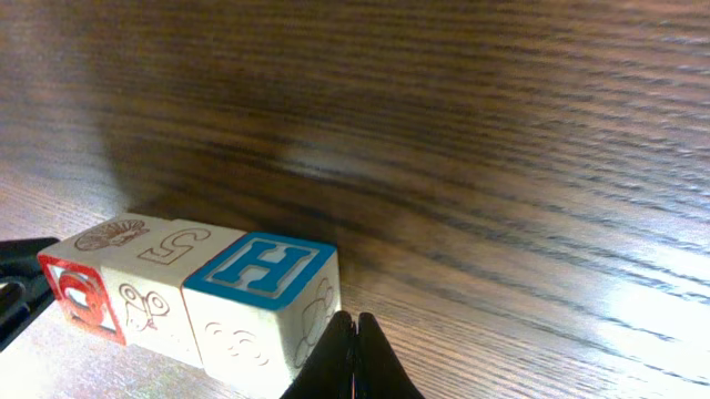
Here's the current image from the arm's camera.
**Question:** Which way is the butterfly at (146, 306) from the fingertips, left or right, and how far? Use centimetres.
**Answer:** 5.6 cm left.

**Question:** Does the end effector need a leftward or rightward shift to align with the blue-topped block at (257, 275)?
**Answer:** Left.

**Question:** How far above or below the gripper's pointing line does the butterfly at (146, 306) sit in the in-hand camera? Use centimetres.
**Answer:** 0.4 cm up.

